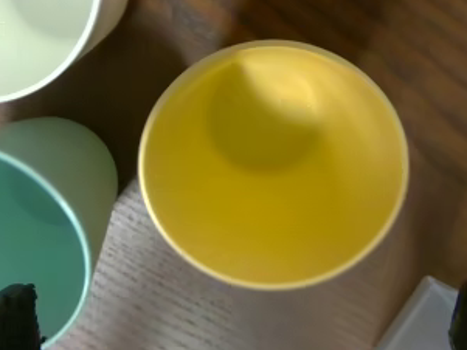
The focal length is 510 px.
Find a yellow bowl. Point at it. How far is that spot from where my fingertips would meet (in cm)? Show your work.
Where the fingertips would meet: at (230, 309), depth ≈ 9.5 cm
Yellow bowl: at (273, 168), depth ≈ 22.9 cm
Forward = object depth - fingertip depth = 22.9 - 9.5 = 13.4 cm
Right of the fingertips ≈ 1.8 cm
Down from the fingertips ≈ -1.7 cm
Total distance = √(forward² + right² + down²) = √(13.4² + 1.8² + (-1.7)²) = 13.6 cm
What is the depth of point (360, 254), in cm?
15.2
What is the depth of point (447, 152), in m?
0.232
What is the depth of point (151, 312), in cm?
25.1
